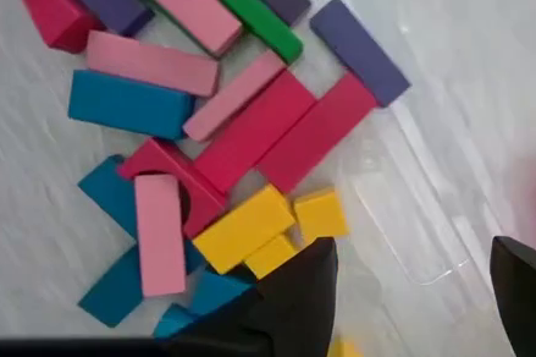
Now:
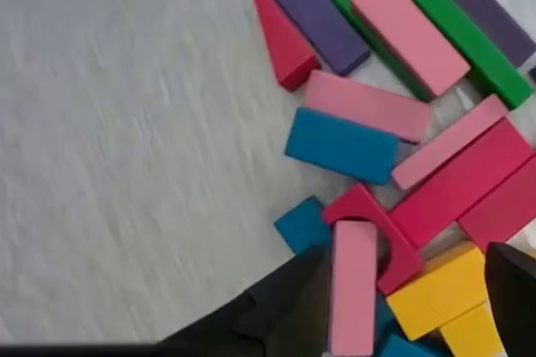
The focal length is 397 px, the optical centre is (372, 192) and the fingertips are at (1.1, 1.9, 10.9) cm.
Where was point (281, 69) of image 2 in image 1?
[47, 31]
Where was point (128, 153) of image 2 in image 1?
out of view
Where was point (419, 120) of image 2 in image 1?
[207, 76]
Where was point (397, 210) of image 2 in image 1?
[199, 161]
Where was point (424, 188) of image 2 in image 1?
[218, 139]
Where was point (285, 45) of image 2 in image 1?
[47, 6]
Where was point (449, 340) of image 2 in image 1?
[255, 270]
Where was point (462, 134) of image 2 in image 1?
[247, 88]
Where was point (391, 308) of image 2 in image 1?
[198, 249]
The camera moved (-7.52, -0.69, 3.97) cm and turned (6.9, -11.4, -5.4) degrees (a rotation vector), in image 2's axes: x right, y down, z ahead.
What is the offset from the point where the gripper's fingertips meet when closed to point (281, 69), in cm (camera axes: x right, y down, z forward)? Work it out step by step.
Same point in image 1: (47, 31)
Lens distortion: small
Corrected for the turn = (47, 31) rotated by (-6.9, 11.4, 5.4) degrees = (182, 78)
Parallax in x = 182 − 281 = -99 px
Pixels from centre = 182 − 372 = -190 px
Depth = (focal length × move right − pixels from centre × move ahead) / parallax = (397 × (-7.52) − (-190) × 3.97) / (-99) = (-2985.44 − (-754.3)) / (-99) = -2231.14 / (-99) = 22.5 cm
Right of the camera = (x − centre x) × depth / focal length = (281 − 372) × 22.5 / 397 = -5.2 cm
Down from the camera = (y − centre y) × depth / focal length = (69 − 192) × 22.5 / 397 = -7.0 cm
From the fingertips = (right, down, depth) − fingertips = (-5.2, -7.0, 22.5) − (1.1, 1.9, 10.9) = (-6.3, -8.9, 11.6) cm
Would the fingertips close on that exact spot? no
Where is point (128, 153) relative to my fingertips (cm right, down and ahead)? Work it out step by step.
Same point in image 1: out of view, so can't triangulate
Estimated depth ≈ 25.8 cm
Right of the camera = (x − centre x) × depth / focal length = (128 − 372) × 25.8 / 397 = -15.9 cm
Down from the camera = (y − centre y) × depth / focal length = (153 − 192) × 25.8 / 397 = -2.5 cm
From the fingertips = (right, down, depth) − fingertips = (-15.9, -2.5, 25.8) − (1.1, 1.9, 10.9) = (-17.0, -4.4, 14.9) cm
Would the fingertips close on that exact spot? no
